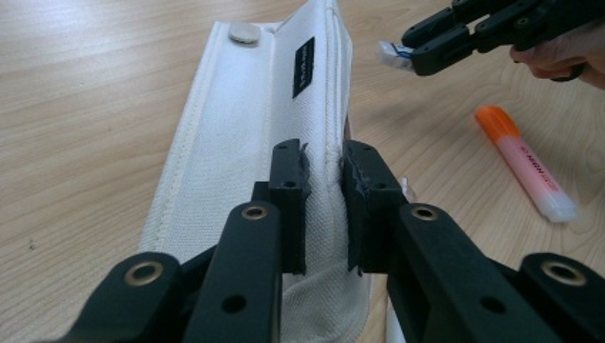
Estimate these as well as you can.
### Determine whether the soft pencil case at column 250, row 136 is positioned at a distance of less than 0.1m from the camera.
no

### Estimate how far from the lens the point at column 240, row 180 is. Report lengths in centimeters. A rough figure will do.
Maybe 19cm.

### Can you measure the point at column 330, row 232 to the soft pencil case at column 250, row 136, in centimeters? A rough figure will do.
I get 12cm.

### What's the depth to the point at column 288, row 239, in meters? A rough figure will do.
Maybe 0.09m.

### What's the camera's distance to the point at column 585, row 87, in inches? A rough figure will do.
It's 16in away.

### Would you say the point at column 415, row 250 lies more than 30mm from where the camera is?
yes

